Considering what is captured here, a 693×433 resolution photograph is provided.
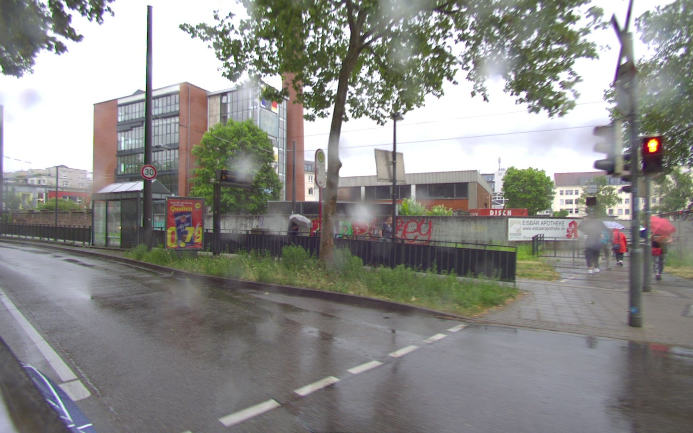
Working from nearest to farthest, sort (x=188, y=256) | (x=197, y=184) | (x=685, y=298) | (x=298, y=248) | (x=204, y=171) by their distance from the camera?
(x=685, y=298) → (x=298, y=248) → (x=188, y=256) → (x=204, y=171) → (x=197, y=184)

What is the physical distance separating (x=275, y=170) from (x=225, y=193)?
9585mm

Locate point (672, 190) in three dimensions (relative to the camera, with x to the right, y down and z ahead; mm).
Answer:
(44142, -3194, 48023)

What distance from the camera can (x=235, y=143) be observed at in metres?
37.3

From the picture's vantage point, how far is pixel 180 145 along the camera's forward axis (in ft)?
144

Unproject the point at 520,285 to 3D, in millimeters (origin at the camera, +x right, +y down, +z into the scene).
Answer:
(4002, 1522, 8021)

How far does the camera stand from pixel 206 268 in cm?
994

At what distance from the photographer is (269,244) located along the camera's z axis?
12.1m

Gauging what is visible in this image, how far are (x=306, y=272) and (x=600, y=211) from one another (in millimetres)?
55741

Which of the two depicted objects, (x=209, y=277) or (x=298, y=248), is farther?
(x=298, y=248)

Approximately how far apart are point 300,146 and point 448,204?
3023 centimetres

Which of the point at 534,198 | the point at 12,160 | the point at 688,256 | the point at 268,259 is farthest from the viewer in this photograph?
the point at 534,198

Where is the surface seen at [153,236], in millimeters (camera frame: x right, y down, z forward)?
(-7910, 874, 15150)

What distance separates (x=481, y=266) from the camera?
8.94 metres

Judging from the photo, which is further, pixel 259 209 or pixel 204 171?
pixel 259 209

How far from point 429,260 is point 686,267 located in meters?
11.2

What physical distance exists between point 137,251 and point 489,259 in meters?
11.9

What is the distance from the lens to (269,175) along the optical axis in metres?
38.9

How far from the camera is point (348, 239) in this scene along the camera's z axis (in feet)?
35.0

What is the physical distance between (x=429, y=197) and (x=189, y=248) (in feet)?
58.9

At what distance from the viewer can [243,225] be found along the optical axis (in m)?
25.5

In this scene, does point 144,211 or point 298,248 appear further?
point 144,211

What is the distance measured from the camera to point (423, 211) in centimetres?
2156
